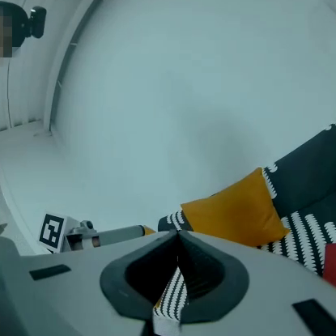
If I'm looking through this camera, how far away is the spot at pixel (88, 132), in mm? Along the camera's viewing axis, the spot at pixel (88, 132) is 1223 mm out.
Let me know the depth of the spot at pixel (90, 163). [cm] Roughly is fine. From the viewpoint of this photo, the spot at pixel (90, 163) is 141 cm away.
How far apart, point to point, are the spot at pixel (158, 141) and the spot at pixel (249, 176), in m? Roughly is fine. Taking depth into account, the spot at pixel (158, 141) and the spot at pixel (249, 176) are 0.62 m apart.
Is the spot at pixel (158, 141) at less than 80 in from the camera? yes
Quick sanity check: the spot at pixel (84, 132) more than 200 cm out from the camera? no
